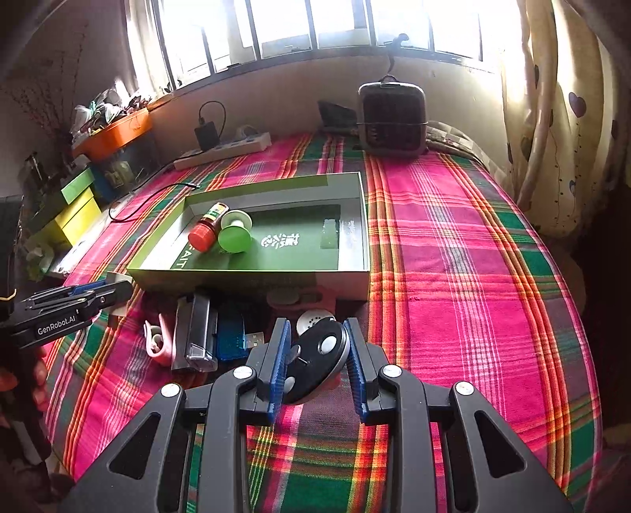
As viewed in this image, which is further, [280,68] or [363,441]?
[280,68]

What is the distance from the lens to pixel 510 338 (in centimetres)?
13.6

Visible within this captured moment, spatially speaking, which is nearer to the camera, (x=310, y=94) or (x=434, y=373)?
(x=434, y=373)

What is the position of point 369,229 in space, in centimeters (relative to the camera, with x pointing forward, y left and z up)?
(24.6, -5.8, 3.7)

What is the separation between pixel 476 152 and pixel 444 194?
0.226 meters

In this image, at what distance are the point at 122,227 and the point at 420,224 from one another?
51.4cm

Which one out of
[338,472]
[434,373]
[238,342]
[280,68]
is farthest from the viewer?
[280,68]

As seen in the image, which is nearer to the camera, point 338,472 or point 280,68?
point 338,472

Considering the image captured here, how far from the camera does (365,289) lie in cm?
17.7

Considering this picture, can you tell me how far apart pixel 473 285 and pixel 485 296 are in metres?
0.015

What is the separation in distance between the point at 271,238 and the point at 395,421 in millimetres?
222

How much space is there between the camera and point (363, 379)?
75 millimetres

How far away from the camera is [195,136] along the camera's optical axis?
57.5 cm

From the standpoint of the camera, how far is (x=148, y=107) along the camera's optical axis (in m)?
0.500

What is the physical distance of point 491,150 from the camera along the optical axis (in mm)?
449

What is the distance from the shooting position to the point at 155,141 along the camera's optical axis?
22.91 inches

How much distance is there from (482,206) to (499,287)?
0.138 meters

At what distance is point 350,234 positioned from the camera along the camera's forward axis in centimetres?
24.0

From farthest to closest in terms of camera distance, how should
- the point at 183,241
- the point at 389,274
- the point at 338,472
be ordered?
the point at 183,241, the point at 389,274, the point at 338,472

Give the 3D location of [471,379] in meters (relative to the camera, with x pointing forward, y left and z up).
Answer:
(0.126, -0.107, -0.077)

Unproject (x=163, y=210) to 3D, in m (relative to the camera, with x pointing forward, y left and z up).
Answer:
(0.367, 0.268, 0.097)

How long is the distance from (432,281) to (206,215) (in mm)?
244

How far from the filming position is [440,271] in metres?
0.194
